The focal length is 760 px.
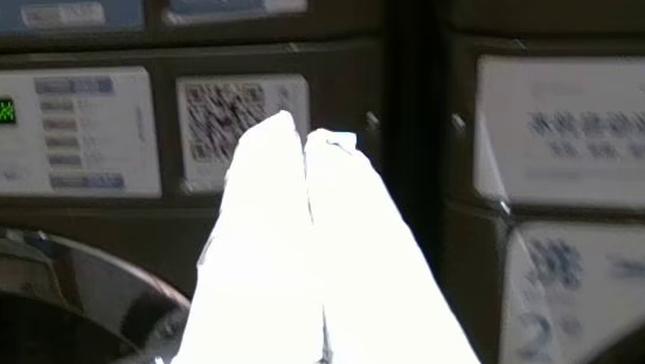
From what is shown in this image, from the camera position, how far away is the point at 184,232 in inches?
23.57

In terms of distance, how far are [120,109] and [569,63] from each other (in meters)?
0.32

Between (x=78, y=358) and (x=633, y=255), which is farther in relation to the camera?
(x=78, y=358)

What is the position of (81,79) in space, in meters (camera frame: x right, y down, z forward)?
(-0.186, -0.079, 0.568)

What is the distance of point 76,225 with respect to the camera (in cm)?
61.7

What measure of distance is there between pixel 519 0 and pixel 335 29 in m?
0.12

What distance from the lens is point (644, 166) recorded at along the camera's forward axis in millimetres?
557

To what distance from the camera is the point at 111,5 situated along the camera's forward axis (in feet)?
1.79

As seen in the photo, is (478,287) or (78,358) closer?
(478,287)

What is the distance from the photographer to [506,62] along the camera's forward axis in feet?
1.79

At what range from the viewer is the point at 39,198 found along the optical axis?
2.012 ft

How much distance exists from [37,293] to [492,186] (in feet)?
1.32

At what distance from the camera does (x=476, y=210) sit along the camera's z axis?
0.59 m

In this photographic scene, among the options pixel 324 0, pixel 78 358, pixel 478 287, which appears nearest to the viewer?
pixel 324 0

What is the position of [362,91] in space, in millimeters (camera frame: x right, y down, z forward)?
(27, -65, 558)

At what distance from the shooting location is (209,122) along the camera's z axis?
0.56 meters

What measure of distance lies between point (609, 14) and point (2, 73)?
0.44 metres

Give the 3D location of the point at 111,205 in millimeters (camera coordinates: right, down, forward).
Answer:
(-171, 19, 599)

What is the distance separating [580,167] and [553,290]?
0.10 metres

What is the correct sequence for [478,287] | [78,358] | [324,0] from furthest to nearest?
[78,358]
[478,287]
[324,0]

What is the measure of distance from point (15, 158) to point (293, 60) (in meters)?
0.25

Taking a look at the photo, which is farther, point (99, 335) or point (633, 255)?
point (99, 335)

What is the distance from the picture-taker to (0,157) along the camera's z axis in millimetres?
607
